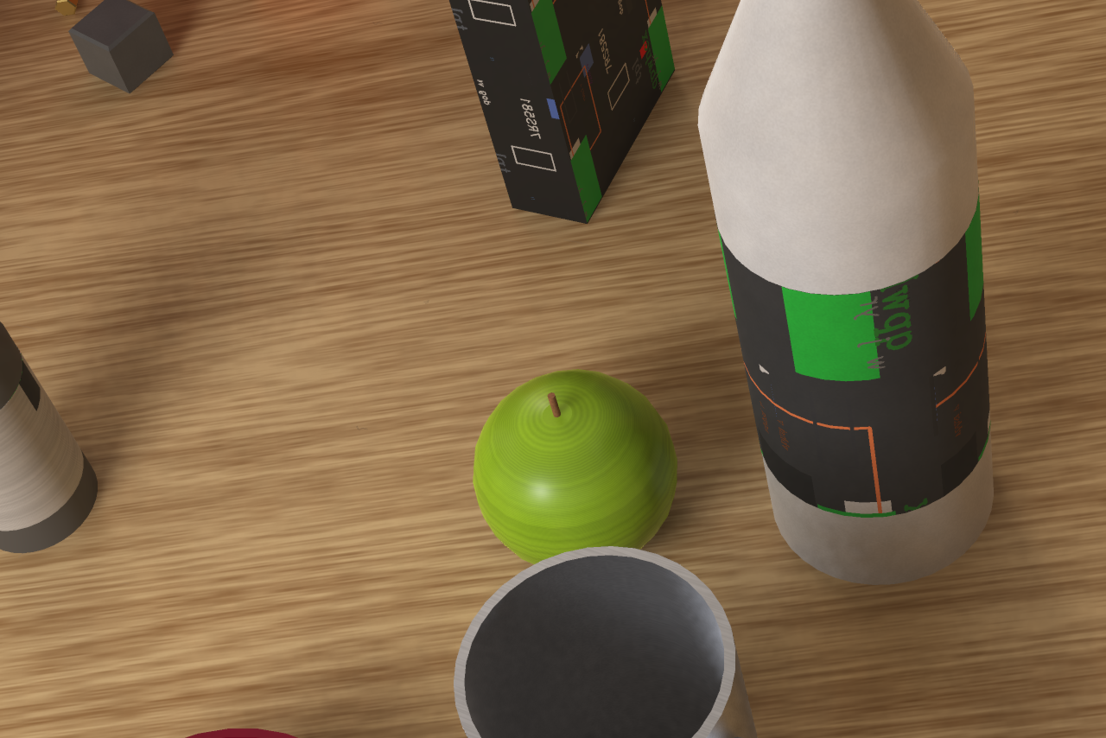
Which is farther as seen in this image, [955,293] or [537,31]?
[537,31]

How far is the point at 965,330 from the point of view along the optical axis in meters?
0.606

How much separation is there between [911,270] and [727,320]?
205 mm

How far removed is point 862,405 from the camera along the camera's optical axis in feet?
2.001

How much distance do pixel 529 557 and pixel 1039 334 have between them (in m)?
0.204

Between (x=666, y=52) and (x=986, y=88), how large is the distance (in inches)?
5.14

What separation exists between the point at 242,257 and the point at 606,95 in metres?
0.165

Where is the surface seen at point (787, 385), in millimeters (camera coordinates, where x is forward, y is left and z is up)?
(616, -70, -5)

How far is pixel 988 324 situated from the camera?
745mm

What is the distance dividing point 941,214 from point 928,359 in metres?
0.057

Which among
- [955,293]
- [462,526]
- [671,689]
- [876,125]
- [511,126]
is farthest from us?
[511,126]

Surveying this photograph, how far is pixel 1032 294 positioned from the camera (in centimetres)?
75.0

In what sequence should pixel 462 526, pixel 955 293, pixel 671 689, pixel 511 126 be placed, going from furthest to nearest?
pixel 511 126, pixel 462 526, pixel 671 689, pixel 955 293

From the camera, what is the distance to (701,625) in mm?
579

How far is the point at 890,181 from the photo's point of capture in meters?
0.541

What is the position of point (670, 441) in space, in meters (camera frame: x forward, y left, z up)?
(0.691, -0.040, -0.024)

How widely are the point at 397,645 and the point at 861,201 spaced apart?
255mm

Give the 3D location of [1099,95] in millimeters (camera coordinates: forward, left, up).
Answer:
(805, -214, 107)

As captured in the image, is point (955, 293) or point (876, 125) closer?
point (876, 125)

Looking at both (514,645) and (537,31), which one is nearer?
(514,645)

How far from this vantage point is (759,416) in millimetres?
653

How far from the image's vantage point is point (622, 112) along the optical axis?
32.31 inches

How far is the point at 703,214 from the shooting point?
2.645ft
